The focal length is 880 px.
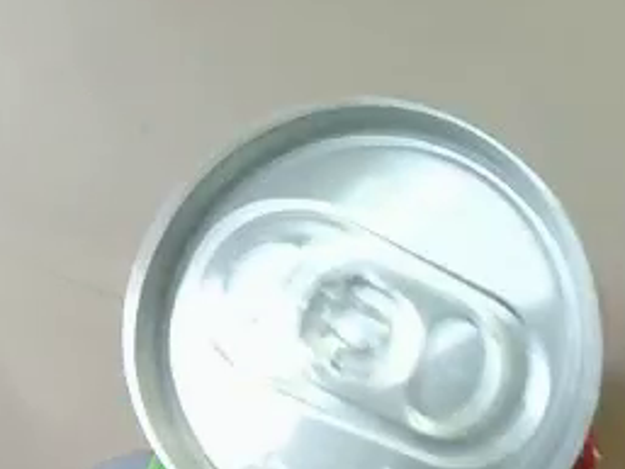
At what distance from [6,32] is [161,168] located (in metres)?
0.120

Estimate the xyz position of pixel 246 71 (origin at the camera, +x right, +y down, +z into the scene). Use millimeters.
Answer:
(-21, -51, 276)

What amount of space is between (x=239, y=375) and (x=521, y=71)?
6.02 inches

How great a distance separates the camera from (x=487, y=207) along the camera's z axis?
0.108m

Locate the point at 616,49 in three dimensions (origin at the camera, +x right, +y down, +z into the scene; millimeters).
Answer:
(81, -49, 221)

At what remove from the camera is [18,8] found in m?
0.346

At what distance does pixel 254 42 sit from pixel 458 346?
19.5 centimetres

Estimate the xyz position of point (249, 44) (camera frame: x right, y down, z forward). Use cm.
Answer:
(-2.1, -6.0, 28.0)

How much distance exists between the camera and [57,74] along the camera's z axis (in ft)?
1.045

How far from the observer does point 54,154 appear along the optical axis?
30.3 centimetres

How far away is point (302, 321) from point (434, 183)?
0.024m

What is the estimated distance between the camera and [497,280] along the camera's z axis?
0.347 ft

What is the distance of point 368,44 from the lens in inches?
10.18

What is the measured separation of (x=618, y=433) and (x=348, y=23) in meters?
0.147

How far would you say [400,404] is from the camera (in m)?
0.102

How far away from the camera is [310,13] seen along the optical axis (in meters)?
0.273

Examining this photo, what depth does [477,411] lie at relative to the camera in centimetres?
10.0
